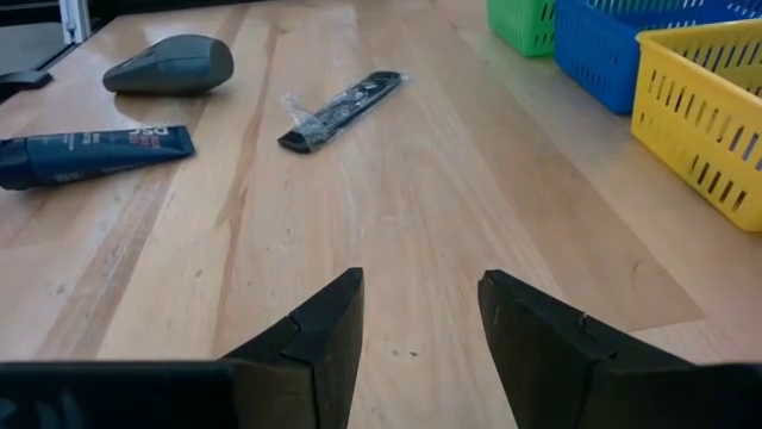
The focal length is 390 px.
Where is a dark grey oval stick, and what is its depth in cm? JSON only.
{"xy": [173, 63], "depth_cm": 28.8}
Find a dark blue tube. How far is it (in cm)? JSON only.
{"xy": [97, 155], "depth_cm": 22.8}
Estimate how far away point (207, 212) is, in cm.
20.8
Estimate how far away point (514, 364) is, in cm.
8.4
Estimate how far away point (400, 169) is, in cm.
22.7
